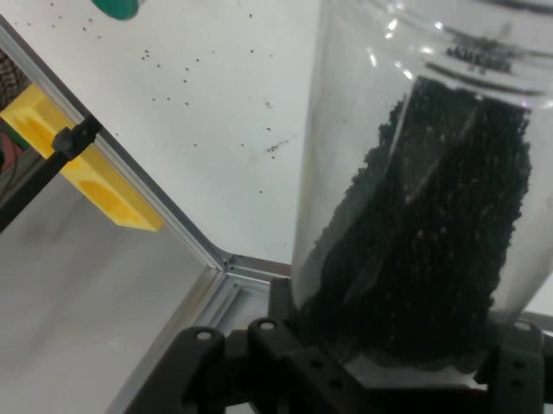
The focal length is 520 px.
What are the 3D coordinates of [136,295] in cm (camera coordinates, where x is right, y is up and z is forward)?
(-32.2, -20.5, 120.9)

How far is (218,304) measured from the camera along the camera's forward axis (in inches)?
39.18

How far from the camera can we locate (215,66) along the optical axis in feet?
1.46

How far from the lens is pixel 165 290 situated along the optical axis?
46.32 inches

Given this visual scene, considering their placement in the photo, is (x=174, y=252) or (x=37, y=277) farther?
(x=37, y=277)

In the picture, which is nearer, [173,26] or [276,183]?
[173,26]

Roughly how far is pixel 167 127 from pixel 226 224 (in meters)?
0.18

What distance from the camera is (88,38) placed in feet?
1.70

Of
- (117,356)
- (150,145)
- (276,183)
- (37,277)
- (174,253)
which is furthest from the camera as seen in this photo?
(37,277)

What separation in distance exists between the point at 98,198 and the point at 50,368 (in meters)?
0.45

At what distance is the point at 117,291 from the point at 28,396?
0.28m

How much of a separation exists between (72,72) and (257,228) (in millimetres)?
284

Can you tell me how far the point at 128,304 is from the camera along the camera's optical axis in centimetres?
119.7

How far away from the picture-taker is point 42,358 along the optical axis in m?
1.20

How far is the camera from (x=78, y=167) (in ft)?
2.94

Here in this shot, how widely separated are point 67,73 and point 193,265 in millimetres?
645

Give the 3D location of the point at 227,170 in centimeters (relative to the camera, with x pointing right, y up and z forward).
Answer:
(-5.5, 4.1, 58.5)

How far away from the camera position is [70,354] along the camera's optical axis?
1169 millimetres

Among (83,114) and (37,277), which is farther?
(37,277)

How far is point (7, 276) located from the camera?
1505 millimetres

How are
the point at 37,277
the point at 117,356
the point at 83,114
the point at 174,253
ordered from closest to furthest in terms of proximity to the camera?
the point at 83,114 < the point at 117,356 < the point at 174,253 < the point at 37,277

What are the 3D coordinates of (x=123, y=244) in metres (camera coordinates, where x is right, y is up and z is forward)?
(-0.402, -0.099, 1.372)

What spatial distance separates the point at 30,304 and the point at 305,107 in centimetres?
119.7
